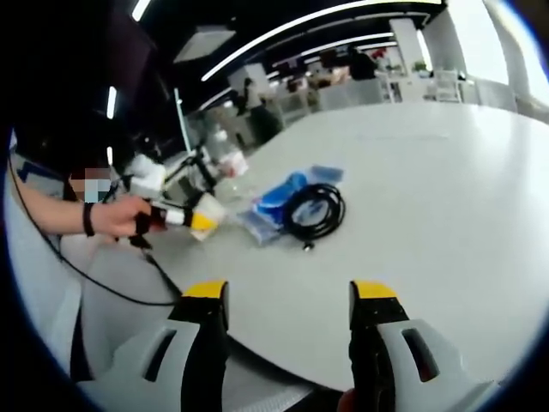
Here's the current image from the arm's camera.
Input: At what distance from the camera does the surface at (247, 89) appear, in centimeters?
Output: 317.6 centimeters
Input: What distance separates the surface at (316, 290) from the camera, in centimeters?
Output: 19.5 centimeters
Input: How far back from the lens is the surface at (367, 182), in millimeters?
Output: 324 millimeters
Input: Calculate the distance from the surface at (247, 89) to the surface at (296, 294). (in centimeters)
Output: 389.4 centimeters
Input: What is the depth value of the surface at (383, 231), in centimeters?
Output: 22.3 centimeters
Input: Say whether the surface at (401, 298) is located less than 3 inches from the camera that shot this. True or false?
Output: false
